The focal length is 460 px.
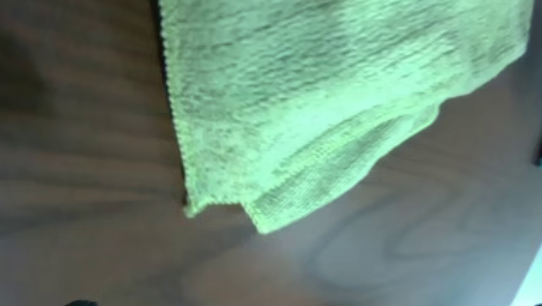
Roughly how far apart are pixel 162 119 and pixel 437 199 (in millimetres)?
270

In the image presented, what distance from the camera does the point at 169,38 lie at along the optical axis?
4.81 inches

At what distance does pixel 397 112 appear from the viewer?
22.0 cm

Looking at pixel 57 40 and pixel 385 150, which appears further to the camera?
pixel 385 150

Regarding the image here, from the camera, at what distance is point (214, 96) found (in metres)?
0.14

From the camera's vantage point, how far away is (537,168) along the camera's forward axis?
0.58 meters

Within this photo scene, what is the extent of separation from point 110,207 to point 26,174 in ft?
0.10

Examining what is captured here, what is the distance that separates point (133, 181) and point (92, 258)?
28 mm

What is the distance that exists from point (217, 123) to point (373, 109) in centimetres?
8.8

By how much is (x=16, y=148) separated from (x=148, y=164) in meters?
0.04

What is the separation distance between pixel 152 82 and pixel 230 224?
0.242 feet

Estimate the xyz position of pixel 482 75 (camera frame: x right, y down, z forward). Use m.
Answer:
(0.122, -0.045, 0.256)

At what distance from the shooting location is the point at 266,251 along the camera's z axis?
0.718 ft

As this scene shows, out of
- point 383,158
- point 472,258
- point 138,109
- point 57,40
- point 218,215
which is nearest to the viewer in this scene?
point 57,40

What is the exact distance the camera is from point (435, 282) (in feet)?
1.46

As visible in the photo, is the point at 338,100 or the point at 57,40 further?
the point at 338,100

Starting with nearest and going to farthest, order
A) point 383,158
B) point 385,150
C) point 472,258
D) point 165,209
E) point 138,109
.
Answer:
point 138,109
point 165,209
point 385,150
point 383,158
point 472,258

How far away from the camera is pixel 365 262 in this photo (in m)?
0.30

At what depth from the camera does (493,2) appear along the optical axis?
248 mm

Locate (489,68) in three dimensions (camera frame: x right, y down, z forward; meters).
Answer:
(0.129, -0.050, 0.261)

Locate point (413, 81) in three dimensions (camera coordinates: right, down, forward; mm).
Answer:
(64, -32, 201)

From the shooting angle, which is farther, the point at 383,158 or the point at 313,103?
the point at 383,158

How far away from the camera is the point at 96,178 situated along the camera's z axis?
0.14 metres
